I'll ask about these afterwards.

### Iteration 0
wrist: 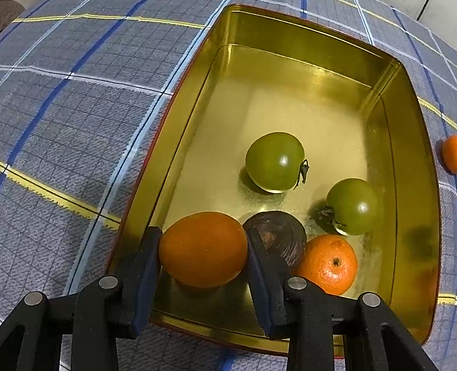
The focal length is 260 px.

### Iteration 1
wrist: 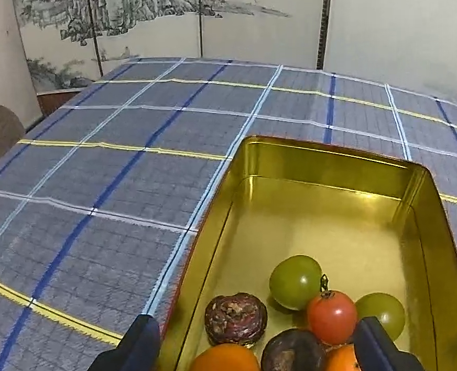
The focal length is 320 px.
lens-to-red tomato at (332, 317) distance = 0.166 m
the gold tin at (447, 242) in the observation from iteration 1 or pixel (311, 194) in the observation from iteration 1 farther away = Pixel (311, 194) in the observation from iteration 1
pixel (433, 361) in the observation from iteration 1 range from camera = 0.164 m
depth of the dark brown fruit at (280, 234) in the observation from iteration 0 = 0.129 m
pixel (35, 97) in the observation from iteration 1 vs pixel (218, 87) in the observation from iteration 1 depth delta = 1.025 m
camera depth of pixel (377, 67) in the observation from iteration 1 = 0.828 m
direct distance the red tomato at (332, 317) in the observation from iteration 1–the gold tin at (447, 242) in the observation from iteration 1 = 0.112 m
